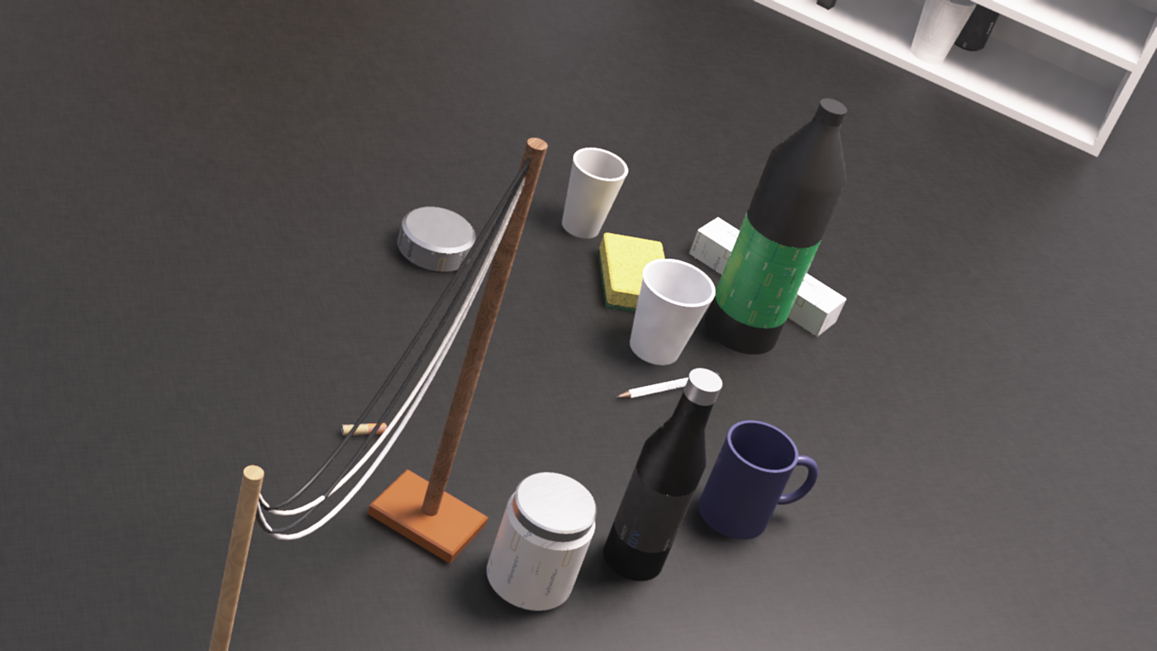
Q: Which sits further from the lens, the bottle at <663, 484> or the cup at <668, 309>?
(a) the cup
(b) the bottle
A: a
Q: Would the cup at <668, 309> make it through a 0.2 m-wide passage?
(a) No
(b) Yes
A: b
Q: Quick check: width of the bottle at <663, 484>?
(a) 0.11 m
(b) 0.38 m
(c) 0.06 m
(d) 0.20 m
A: c
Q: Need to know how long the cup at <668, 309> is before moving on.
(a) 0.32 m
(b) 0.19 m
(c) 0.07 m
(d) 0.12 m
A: d
